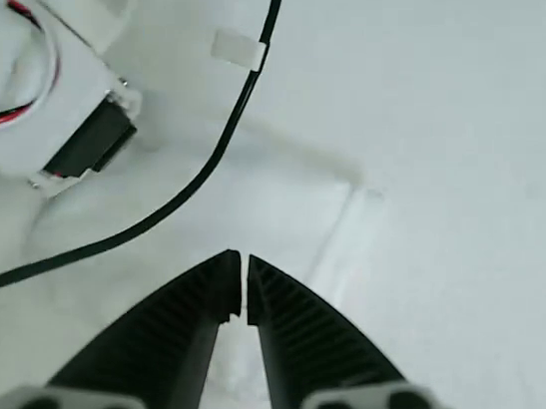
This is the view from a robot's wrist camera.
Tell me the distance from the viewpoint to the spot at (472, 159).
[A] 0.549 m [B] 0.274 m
[B] 0.274 m
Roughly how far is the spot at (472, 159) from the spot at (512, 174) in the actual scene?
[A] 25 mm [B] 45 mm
[A] 25 mm
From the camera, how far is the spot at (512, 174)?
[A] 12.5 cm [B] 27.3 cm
[B] 27.3 cm
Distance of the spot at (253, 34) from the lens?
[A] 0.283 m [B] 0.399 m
[A] 0.283 m
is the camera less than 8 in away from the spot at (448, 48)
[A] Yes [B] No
[B] No
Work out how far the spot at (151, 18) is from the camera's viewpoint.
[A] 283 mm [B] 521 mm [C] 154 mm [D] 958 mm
[A] 283 mm
